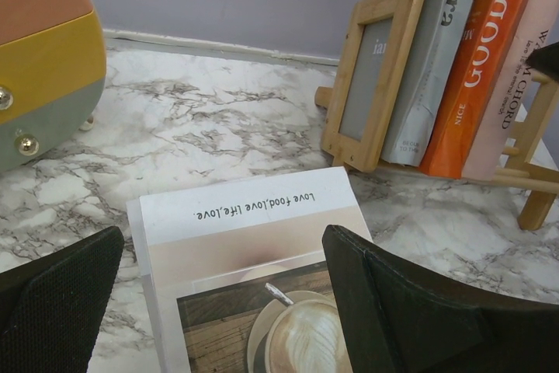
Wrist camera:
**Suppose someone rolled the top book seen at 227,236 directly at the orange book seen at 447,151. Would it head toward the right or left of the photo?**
Right

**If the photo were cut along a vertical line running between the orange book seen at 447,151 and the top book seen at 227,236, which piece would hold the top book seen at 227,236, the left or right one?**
Left

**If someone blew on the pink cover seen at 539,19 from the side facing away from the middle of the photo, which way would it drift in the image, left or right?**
Left

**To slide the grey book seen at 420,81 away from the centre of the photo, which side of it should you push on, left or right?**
Left

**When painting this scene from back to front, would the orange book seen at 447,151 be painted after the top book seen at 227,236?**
No

